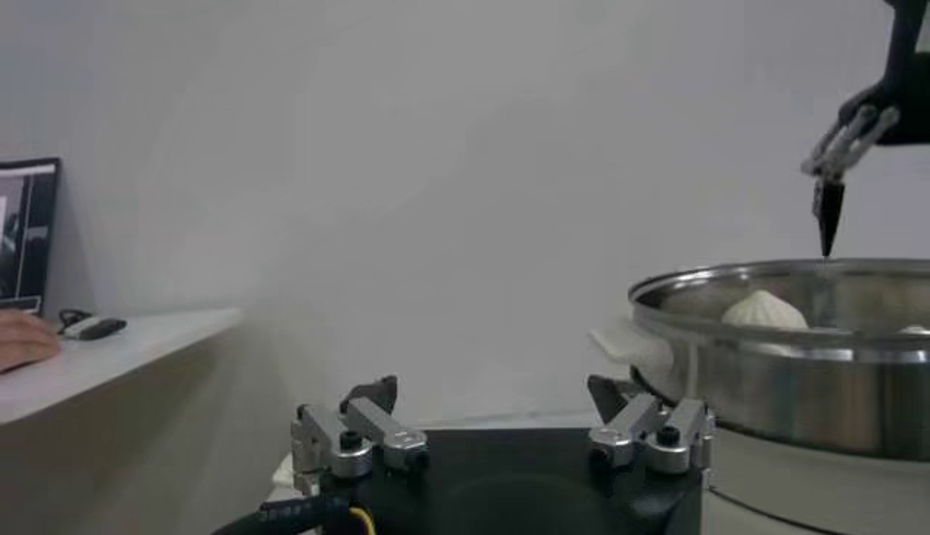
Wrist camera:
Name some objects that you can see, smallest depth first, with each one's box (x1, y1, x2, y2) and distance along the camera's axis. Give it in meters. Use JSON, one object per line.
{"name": "stainless steel steamer pot", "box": [629, 259, 930, 461], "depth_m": 0.262}
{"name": "white steamed bun", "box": [721, 291, 808, 329], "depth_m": 0.419}
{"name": "black computer monitor", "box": [0, 158, 61, 313], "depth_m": 0.681}

